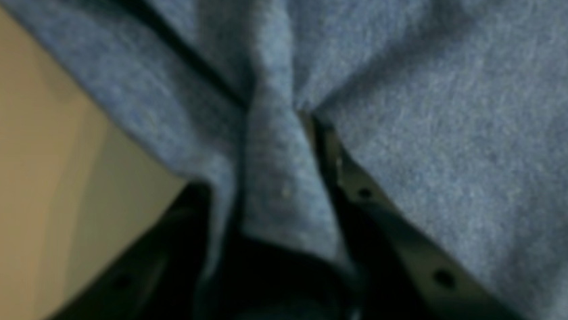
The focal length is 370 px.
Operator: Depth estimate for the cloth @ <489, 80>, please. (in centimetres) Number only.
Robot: 13.0
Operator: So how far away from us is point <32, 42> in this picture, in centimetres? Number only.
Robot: 10.2
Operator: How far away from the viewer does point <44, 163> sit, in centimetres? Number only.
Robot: 10.5
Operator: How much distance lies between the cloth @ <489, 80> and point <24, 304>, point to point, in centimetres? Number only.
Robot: 16.5
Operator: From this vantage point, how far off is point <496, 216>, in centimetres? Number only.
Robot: 13.8
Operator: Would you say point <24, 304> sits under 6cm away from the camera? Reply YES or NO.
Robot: NO.
